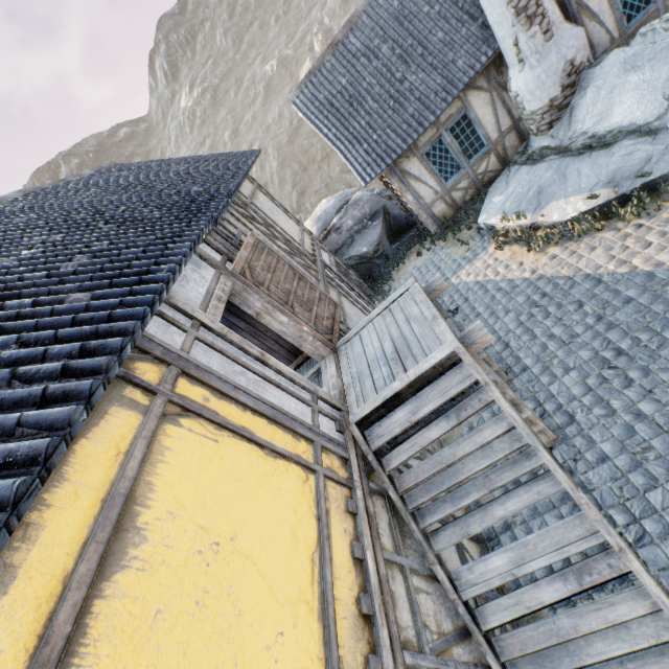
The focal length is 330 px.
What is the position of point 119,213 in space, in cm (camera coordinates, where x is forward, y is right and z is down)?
(470, -302, -170)

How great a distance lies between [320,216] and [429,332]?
1085 cm

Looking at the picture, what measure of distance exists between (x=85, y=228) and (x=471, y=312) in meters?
7.78

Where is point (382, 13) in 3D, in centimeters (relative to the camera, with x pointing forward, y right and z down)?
(930, 132, -893)

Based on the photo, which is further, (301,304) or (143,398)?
(301,304)

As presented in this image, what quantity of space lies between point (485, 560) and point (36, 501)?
4.01 meters

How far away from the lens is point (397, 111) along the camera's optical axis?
30.8ft

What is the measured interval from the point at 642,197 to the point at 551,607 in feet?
24.0

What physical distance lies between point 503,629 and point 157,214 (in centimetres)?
695

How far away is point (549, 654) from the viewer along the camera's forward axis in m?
3.26

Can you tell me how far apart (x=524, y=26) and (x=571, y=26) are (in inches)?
45.4

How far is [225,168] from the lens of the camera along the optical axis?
7.75 m

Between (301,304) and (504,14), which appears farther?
(504,14)

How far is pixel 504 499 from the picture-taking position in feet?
11.7

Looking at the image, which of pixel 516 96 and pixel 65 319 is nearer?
pixel 65 319

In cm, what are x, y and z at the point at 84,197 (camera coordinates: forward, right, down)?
(627, -470, -258)

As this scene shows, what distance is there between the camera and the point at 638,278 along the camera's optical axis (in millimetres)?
5895

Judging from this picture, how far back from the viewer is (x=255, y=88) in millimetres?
59719

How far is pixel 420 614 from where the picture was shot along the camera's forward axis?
3234 millimetres

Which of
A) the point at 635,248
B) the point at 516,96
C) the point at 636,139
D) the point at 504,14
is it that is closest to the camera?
the point at 635,248

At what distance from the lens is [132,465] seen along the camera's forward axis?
2213 millimetres

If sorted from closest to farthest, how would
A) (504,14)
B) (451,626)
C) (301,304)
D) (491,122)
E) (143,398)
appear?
(143,398), (451,626), (301,304), (504,14), (491,122)

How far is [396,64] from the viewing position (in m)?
9.30
